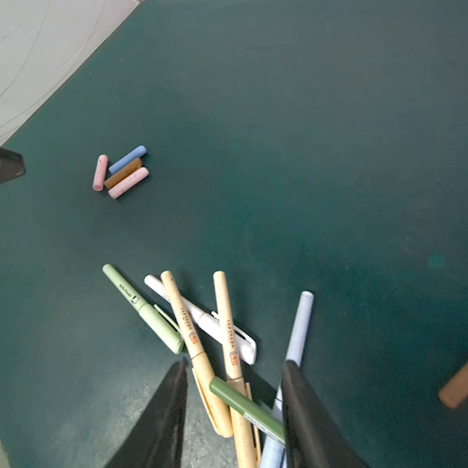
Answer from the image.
To line the gripper up with the pale white-blue pen at pixel (270, 451), it should move 27 millimetres right and 122 millimetres down.
The side offset from the fingertips to the green pen at pixel (163, 325) works out to 63 millimetres left.
